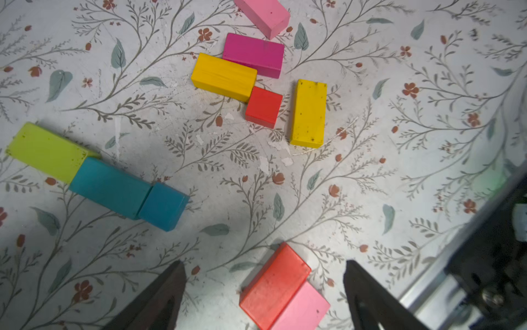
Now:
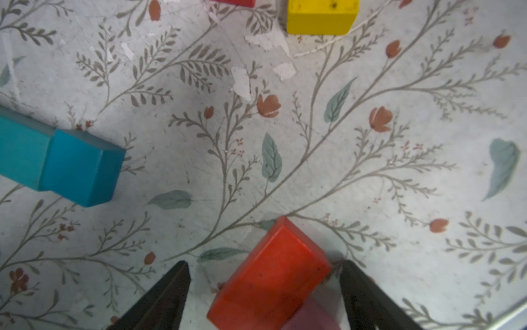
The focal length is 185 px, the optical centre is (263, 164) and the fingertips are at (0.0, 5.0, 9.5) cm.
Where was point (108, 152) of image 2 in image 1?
[184, 198]
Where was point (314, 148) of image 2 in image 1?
[301, 203]
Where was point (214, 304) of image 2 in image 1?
[243, 296]
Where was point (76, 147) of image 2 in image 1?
[167, 194]
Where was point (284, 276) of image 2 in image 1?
[287, 274]
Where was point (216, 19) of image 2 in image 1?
[253, 131]
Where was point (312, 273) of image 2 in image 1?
[302, 273]
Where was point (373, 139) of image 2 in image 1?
[331, 200]
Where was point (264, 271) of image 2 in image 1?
[275, 272]
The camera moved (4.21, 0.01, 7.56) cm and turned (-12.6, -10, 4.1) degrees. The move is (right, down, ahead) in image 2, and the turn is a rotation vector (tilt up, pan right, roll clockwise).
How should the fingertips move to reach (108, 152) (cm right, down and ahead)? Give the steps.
Match in image 1: (184, 198)
Lens distortion: small
Corrected for the turn = (184, 198) rotated by (12.6, 10, -4.1) degrees = (222, 160)
Shift in x = 222 - 108 = 114 px
Pixels from centre = 222 - 263 = -41 px
Depth = (focal length × move right - pixels from centre × move ahead) / shift = (185 × 4.21 - (-41) × 7.56) / 114 = (778.85 - (-309.96)) / 114 = 1088.81 / 114 = 9.6 cm
Right of the camera = (x - centre x) × depth / focal length = (108 - 263) × 9.6 / 185 = -8.0 cm
Down from the camera = (y - centre y) × depth / focal length = (152 - 164) × 9.6 / 185 = -0.6 cm
Offset = (right, down, depth) - fingertips = (-8.0, -0.6, 9.6) - (0.0, 5.0, 9.5) = (-8.0, -5.6, 0.1) cm
If I closed now, would that point be between the fingertips? no
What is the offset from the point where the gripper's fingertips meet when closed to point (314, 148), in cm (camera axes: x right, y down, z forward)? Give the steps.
Match in image 1: (301, 203)
Lens distortion: small
Corrected for the turn = (301, 203) rotated by (12.6, 10, -4.1) degrees = (337, 159)
Shift in x = 337 - 314 = 23 px
Pixels from centre = 337 - 263 = 74 px
Depth = (focal length × move right - pixels from centre × move ahead) / shift = (185 × 4.21 - 74 × 7.56) / 23 = (778.85 - 559.44) / 23 = 219.41 / 23 = 9.5 cm
Right of the camera = (x - centre x) × depth / focal length = (314 - 263) × 9.5 / 185 = 2.6 cm
Down from the camera = (y - centre y) × depth / focal length = (148 - 164) × 9.5 / 185 = -0.8 cm
Offset = (right, down, depth) - fingertips = (2.6, -0.8, 9.5) - (0.0, 5.0, 9.5) = (2.6, -5.8, 0.0) cm
If I closed now, would that point be between the fingertips? no
